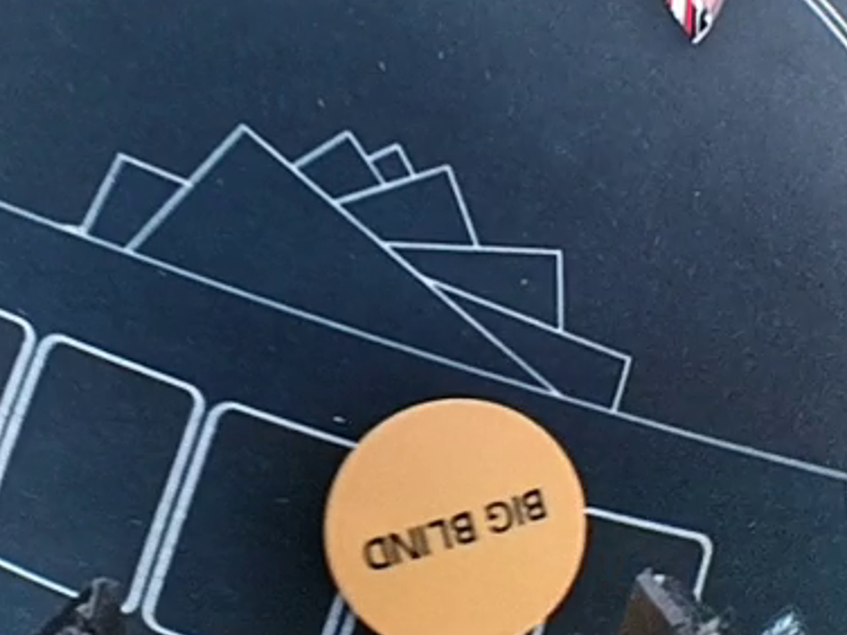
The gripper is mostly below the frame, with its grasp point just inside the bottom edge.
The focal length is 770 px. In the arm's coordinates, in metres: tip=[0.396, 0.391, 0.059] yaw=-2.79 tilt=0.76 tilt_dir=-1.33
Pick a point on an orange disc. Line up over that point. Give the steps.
Orange disc: pixel (456, 530)
Going straight down, the gripper lands at: (362, 594)
Offset right in the image ≈ 0.017 m
Offset up in the image ≈ 0.011 m
Image right, in the arm's axes = (cos(yaw), sin(yaw)) = (cos(-2.79), sin(-2.79)) = (-0.939, -0.344)
Image up, in the arm's axes = (-sin(yaw), cos(yaw)) = (0.344, -0.939)
Move = offset right * image right + offset up * image up = 0.017 * (-0.939, -0.344) + 0.011 * (0.344, -0.939) = (-0.012, -0.016) m
Goal = tip + move = (0.396, 0.391) + (-0.012, -0.016) = (0.384, 0.375) m
Length of the move = sqrt((-0.012)^2 + (-0.016)^2) = 0.02000 m
Lined up already (within 0.02 m)? 0.02000 >= 0.02, so no
